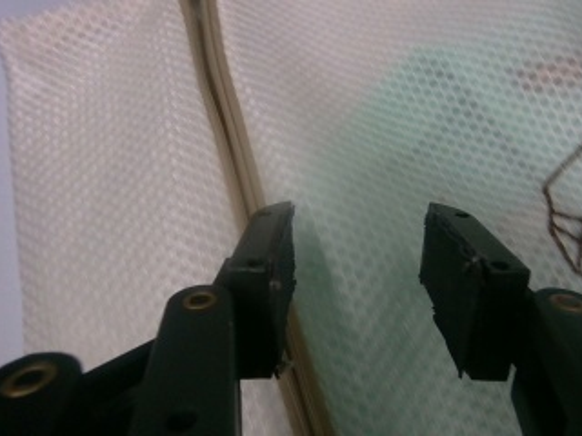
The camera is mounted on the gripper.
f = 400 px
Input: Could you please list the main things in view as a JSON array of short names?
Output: ["white mesh material", "beige strip", "pale green area", "thin brown wire-like lines", "black gripper jaws"]
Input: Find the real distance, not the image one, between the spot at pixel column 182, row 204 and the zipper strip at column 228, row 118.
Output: Roughly 0.036 metres in a straight line.
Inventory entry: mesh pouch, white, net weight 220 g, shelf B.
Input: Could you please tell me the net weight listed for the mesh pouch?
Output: 220 g
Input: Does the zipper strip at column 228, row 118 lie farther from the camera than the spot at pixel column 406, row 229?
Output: Yes.
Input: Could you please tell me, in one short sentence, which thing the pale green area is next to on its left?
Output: The pale green area is to the right of the beige strip.
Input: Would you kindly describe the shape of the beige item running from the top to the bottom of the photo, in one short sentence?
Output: It is long and narrow, with lines running along its length.
